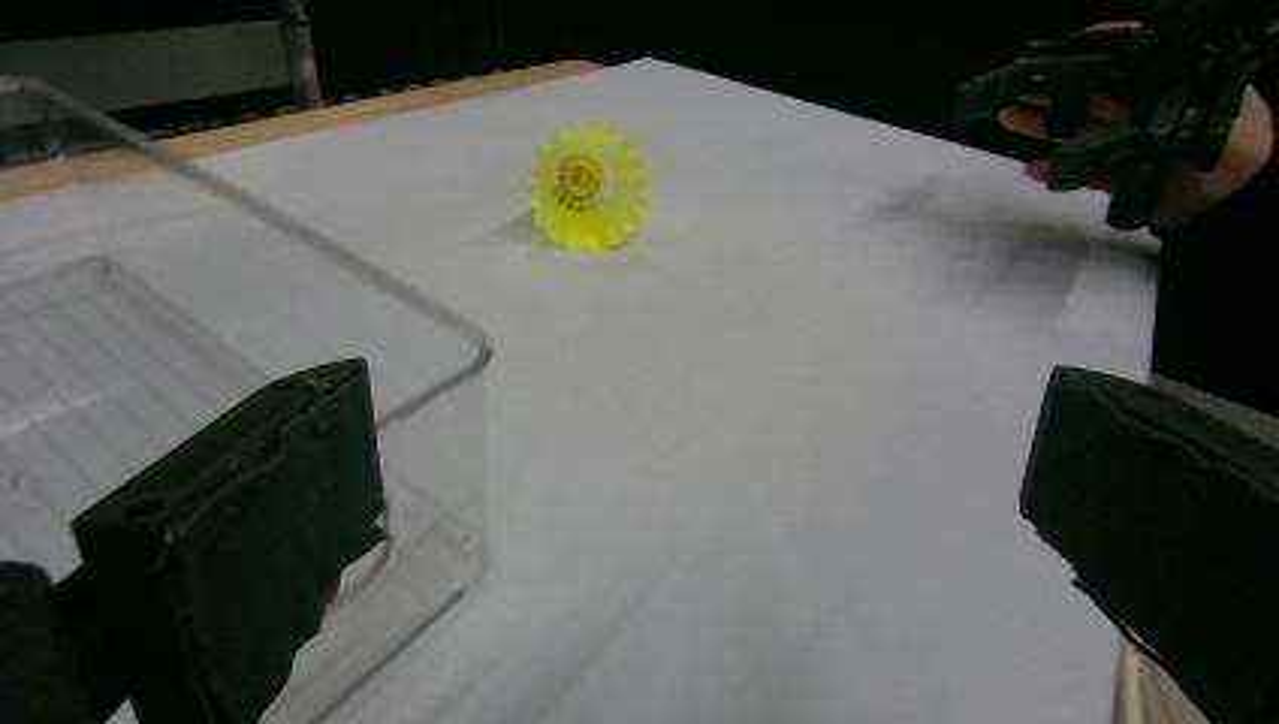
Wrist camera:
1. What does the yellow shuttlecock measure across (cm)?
6.4
